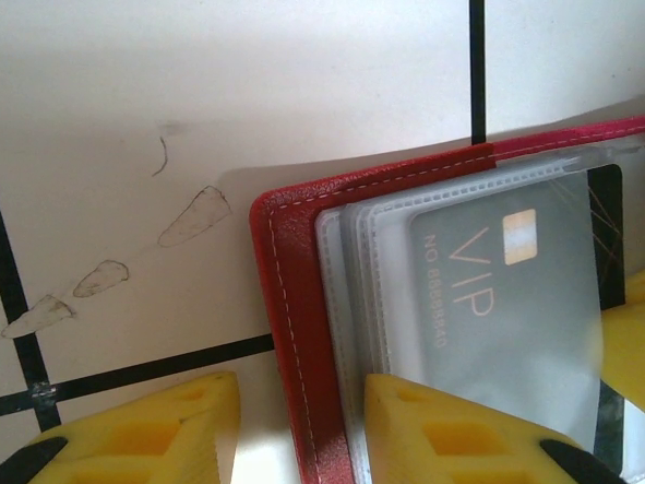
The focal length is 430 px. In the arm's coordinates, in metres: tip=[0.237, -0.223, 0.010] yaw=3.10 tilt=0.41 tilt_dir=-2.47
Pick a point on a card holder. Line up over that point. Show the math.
Card holder: pixel (290, 298)
Going straight down, the gripper lands at: (300, 393)
Gap right in the image ≈ -0.003 m
Gap up in the image ≈ 0.023 m
Image right, in the arm's axes = (cos(yaw), sin(yaw)) = (cos(3.10), sin(3.10)) = (-0.999, 0.042)
Image up, in the arm's axes = (-sin(yaw), cos(yaw)) = (-0.042, -0.999)
Move = gap right · image right + gap up · image up = -0.003 · (-0.999, 0.042) + 0.023 · (-0.042, -0.999) = (0.002, -0.023) m
Goal = tip + move = (0.237, -0.223) + (0.002, -0.023) = (0.239, -0.246) m
Length of the move = √(0.002² + (-0.023)²) = 0.023 m
Already lined up (within 0.02 m)? 0.023 ≥ 0.02, so no
